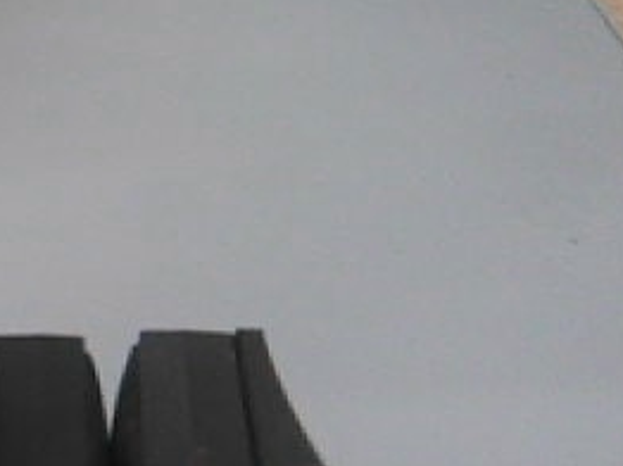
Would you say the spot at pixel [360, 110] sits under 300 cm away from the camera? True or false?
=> true
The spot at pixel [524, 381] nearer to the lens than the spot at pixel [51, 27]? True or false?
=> true
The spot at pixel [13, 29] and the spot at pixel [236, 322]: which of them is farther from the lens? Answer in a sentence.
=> The more distant is the spot at pixel [13, 29].
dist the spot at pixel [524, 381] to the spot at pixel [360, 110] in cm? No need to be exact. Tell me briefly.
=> 59 cm or so.
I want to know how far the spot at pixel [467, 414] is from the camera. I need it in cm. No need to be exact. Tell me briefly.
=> Looks like 132 cm.
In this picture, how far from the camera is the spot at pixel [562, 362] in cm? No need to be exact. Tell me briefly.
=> Maybe 139 cm.
